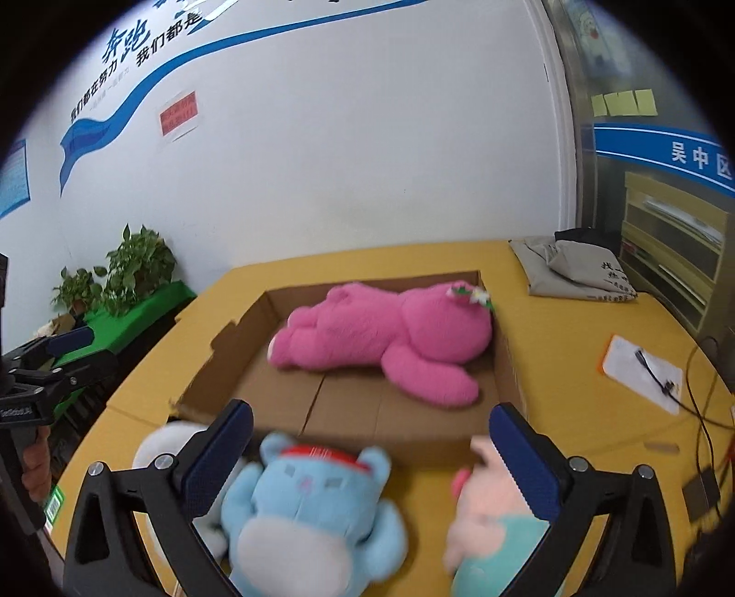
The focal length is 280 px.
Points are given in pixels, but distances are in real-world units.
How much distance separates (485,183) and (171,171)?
1.139 meters

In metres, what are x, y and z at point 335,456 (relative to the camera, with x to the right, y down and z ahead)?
(-0.030, 0.125, 0.231)

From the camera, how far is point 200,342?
1.976 feet

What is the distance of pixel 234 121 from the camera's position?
2.252 feet

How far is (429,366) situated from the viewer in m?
0.344

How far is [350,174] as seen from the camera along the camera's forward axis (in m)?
0.775

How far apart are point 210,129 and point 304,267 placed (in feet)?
2.050

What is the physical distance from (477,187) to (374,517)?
2.805 feet

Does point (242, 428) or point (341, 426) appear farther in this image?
point (341, 426)

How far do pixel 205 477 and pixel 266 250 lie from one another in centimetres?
97.8

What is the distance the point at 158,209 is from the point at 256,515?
4.053 ft

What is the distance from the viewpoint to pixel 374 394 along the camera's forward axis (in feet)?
1.255

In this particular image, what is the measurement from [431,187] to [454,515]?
32.14 inches

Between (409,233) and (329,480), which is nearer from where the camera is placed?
(329,480)

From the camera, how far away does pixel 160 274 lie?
98.8 centimetres

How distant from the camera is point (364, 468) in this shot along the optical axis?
231mm

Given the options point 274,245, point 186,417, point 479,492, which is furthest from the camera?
point 274,245

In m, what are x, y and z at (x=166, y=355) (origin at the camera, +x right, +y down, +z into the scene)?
(-0.516, 0.097, 0.582)

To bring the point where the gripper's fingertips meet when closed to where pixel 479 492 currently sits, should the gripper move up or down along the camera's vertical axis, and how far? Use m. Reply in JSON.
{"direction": "down", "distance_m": 0.097}

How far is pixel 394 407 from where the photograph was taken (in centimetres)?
35.7

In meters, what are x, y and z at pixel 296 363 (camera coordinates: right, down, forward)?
(-0.114, 0.073, 0.433)

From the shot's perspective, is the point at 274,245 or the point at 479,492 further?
the point at 274,245

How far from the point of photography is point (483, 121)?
0.630m

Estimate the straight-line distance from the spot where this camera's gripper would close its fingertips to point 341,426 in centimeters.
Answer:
24.5

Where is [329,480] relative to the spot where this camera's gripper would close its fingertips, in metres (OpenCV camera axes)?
(-0.033, 0.096, 0.072)

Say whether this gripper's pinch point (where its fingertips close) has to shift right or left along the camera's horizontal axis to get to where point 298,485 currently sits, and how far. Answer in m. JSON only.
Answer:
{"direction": "left", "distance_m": 0.057}

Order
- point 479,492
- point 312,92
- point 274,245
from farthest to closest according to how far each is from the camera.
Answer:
1. point 274,245
2. point 312,92
3. point 479,492
